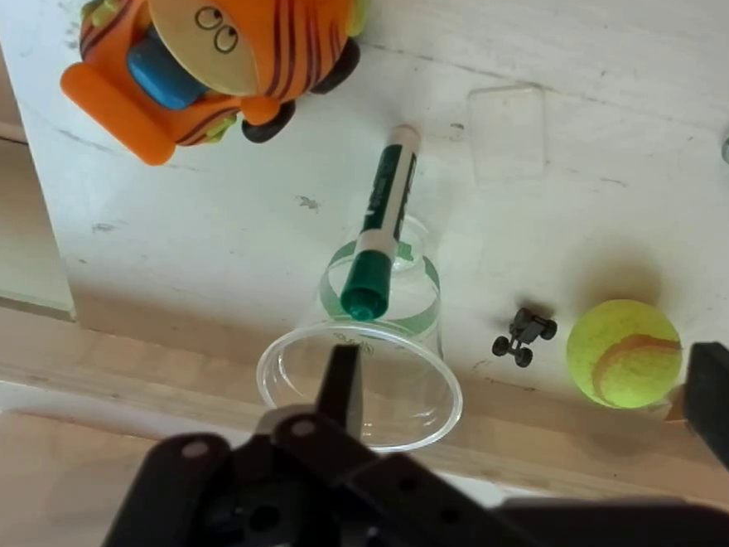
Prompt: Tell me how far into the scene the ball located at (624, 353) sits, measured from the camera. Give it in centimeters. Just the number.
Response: 31.3

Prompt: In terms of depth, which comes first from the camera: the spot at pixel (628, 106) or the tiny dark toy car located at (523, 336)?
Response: spot at pixel (628, 106)

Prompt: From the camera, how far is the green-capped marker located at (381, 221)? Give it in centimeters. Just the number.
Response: 24.8

